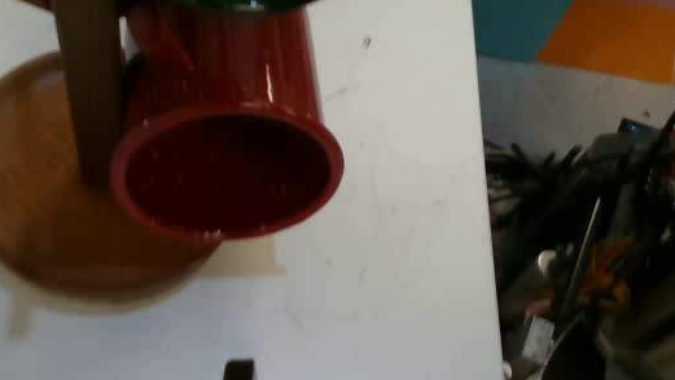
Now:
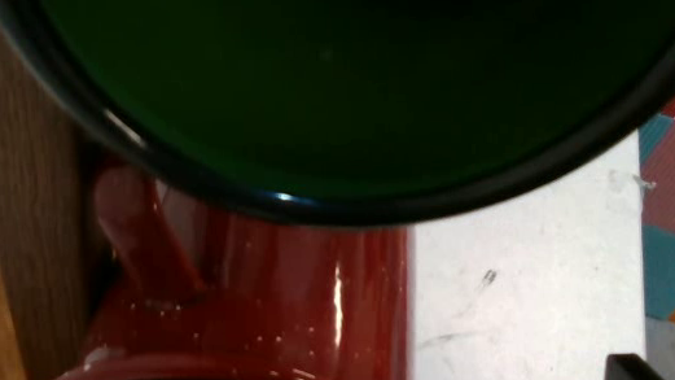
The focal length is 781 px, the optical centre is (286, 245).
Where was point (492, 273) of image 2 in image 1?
[368, 39]
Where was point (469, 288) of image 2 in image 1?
[354, 53]
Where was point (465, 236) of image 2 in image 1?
[346, 16]
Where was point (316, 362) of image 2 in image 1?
[268, 95]
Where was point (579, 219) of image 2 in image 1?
out of view
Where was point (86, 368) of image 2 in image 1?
[145, 124]
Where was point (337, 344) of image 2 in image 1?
[277, 85]
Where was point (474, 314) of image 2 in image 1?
[360, 71]
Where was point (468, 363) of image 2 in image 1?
[360, 105]
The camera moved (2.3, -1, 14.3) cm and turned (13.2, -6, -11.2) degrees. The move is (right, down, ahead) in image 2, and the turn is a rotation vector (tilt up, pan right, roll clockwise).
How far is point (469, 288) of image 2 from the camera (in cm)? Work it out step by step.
Match in image 1: (354, 53)
Lens distortion: small
Corrected for the turn = (354, 53) rotated by (-13.2, 6, 11.2) degrees = (453, 259)
Disparity in y = 259 − 288 = -29 px
Pixels from centre = 259 − 245 = 14 px
Depth = (focal length × move down − pixels from centre × move ahead) / disparity = (781 × (-1) − 14 × 14.3) / (-29) = (-781 − 200.2) / (-29) = -981.2 / (-29) = 33.8 cm
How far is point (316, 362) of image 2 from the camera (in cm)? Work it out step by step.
Match in image 1: (268, 95)
Lens distortion: small
Corrected for the turn = (268, 95) rotated by (-13.2, 6, 11.2) degrees = (361, 283)
Disparity in y = 283 − 362 = -79 px
Pixels from centre = 283 − 245 = 38 px
Depth = (focal length × move down − pixels from centre × move ahead) / disparity = (781 × (-1) − 38 × 14.3) / (-79) = (-781 − 543.4) / (-79) = -1324.4 / (-79) = 16.8 cm
